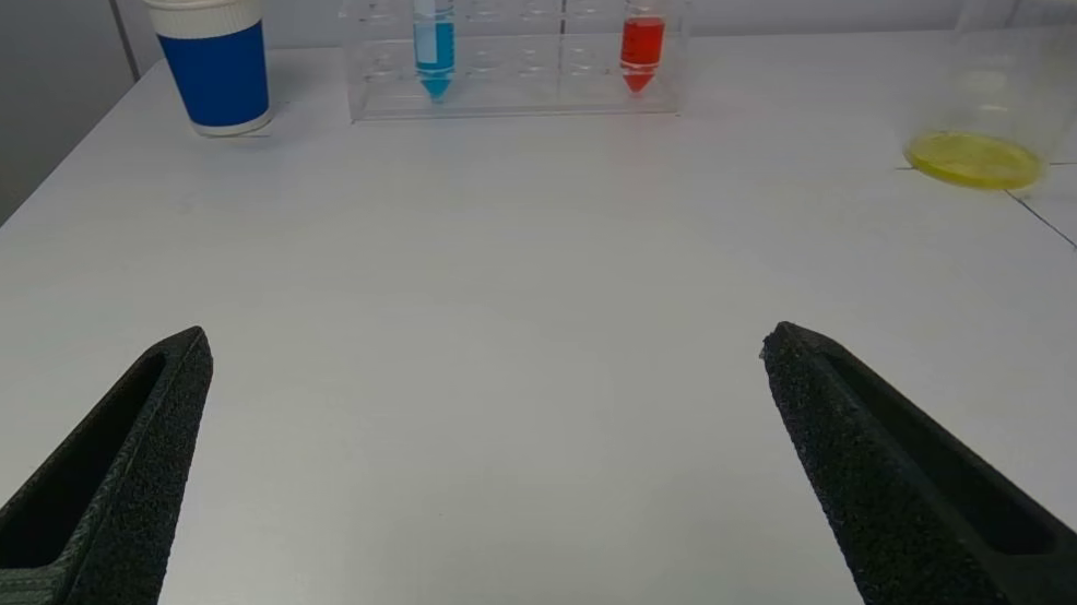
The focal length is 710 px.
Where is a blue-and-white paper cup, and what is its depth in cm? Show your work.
Pixel: (208, 13)
Endpoints: (169, 60), (264, 51)
Apparent span = √((264 - 169)² + (60 - 51)²) = 95 px
Physical span ≈ 6.4 cm
Distance = focal length × physical span / apparent span = 710 × 6.4 / 95 = 47.8 cm
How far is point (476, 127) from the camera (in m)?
0.51
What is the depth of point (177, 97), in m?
0.58
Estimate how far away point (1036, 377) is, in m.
0.30
